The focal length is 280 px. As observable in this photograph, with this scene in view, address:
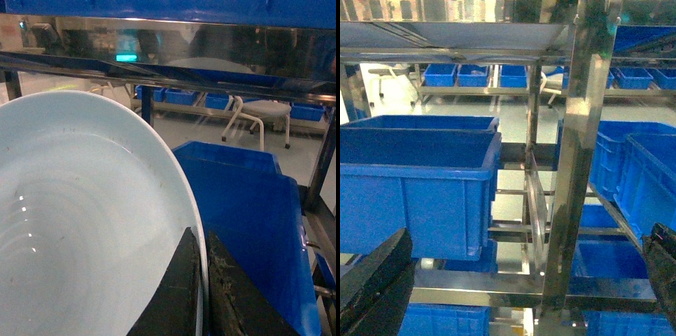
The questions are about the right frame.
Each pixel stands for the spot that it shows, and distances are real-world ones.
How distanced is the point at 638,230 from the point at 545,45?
392mm

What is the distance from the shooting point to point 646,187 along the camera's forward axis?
53.6 centimetres

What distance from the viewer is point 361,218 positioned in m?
0.47

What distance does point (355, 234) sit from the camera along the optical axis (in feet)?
1.57

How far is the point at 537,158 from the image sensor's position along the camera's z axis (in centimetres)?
117.1

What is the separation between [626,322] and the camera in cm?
68.5

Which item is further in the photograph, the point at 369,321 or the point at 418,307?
the point at 418,307

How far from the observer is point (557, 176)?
1.118ft

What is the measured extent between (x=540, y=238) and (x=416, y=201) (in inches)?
10.87

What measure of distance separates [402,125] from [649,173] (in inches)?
34.25

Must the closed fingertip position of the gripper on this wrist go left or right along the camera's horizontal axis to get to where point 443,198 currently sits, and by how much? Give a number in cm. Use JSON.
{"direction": "left", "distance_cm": 11.0}

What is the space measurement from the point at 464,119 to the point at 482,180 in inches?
25.32

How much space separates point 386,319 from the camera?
0.08 m

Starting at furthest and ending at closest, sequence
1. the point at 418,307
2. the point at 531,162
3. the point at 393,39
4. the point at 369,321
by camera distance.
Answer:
the point at 531,162 > the point at 418,307 > the point at 393,39 > the point at 369,321

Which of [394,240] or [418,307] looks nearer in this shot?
[394,240]

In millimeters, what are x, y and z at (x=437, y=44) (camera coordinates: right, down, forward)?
(-122, -213, 488)

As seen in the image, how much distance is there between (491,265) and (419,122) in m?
0.57

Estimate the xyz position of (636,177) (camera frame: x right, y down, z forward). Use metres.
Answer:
(0.266, 0.020, 0.585)

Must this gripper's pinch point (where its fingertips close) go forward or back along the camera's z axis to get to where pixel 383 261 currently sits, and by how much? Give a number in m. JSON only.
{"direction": "back", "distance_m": 0.019}

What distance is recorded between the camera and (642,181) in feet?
1.81

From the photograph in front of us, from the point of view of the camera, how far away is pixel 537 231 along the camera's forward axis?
0.63 meters

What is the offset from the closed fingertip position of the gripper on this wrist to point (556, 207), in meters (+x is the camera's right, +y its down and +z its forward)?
(0.054, 0.025, 0.259)

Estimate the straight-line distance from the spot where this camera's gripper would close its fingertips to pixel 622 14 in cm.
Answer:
24.5

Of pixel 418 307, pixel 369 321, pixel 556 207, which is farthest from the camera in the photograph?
pixel 418 307

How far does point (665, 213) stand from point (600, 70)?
0.30 meters

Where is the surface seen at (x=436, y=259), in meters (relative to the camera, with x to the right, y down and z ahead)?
(-0.128, 0.163, 0.498)

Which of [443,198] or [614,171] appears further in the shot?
[614,171]
